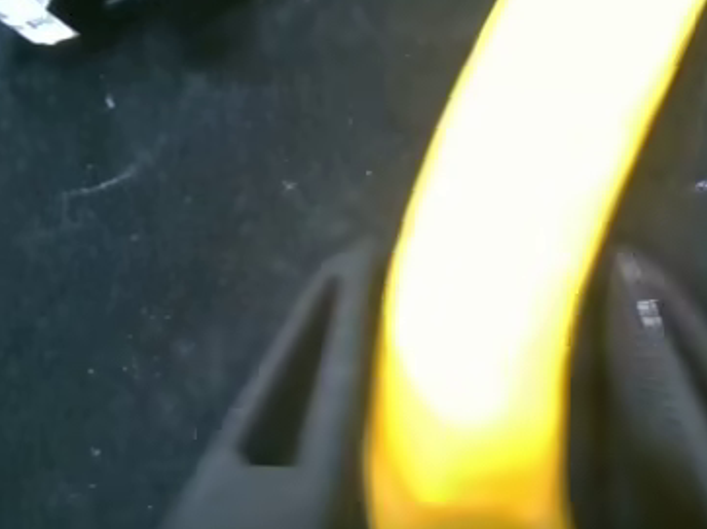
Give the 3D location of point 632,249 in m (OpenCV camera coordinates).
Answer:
(0.055, -0.003, 0.120)

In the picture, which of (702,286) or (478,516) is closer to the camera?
(478,516)

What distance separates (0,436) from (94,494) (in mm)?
22

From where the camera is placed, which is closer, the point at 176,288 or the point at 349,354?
the point at 349,354

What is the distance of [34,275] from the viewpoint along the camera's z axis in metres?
0.134

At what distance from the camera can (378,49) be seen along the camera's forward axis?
0.411 ft

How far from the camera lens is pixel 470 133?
0.095 meters

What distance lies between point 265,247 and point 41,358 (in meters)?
0.050

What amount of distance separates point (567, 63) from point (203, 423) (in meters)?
0.095

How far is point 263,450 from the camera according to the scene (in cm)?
8.0

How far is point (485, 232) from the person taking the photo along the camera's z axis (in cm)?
9.1

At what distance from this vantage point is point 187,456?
0.130 m

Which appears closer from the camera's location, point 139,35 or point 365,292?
point 365,292

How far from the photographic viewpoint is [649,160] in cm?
12.0

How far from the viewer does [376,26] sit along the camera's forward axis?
0.412 feet

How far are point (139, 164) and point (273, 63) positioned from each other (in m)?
0.033

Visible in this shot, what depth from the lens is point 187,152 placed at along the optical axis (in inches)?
5.12

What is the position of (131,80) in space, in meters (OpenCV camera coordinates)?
(-0.042, -0.035, 0.131)

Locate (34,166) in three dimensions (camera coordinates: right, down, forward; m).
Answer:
(-0.062, -0.019, 0.134)

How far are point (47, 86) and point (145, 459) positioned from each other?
0.076m

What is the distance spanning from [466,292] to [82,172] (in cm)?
8.4
